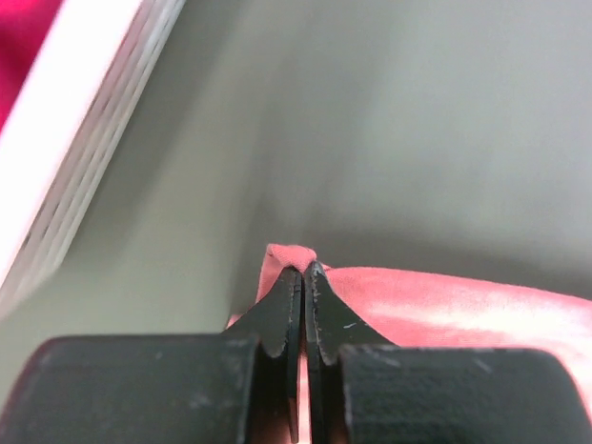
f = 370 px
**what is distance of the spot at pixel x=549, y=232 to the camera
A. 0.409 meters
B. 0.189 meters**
B

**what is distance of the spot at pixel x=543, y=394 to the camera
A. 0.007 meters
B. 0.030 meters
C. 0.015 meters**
B

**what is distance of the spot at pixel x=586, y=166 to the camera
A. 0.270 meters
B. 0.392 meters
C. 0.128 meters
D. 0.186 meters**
D

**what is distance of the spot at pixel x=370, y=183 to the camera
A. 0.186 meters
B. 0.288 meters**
A

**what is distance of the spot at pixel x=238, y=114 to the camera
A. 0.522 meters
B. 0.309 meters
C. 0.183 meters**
C

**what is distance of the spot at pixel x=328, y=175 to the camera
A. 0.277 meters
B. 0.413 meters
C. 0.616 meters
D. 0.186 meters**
D

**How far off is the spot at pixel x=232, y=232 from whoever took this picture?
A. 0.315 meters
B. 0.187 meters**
B

